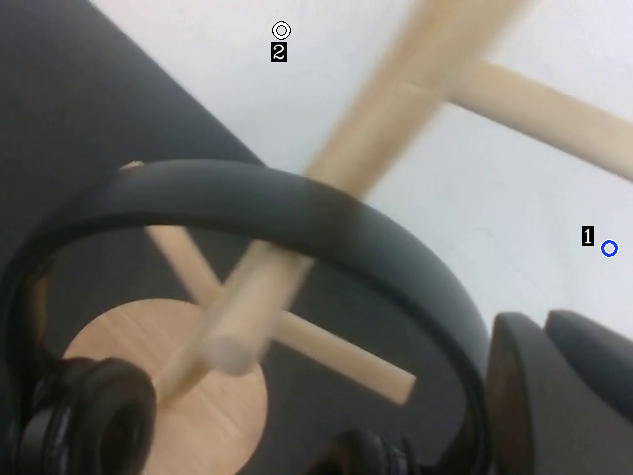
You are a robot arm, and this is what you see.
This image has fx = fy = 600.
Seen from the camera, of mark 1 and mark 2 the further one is mark 2.
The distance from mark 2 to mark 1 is 31.0 centimetres.
